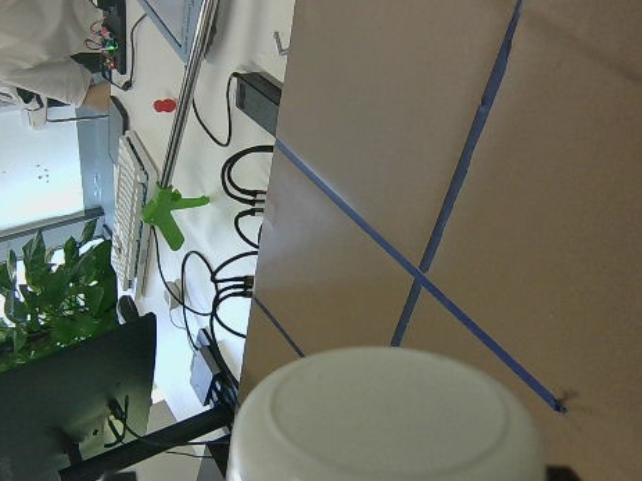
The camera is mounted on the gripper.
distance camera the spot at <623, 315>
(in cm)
42.9 cm.
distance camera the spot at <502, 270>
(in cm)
50.0 cm.
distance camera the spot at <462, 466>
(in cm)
11.1 cm.
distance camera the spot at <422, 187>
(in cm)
54.6 cm.
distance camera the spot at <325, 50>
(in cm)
59.9 cm.
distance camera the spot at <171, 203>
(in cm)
100.9 cm.
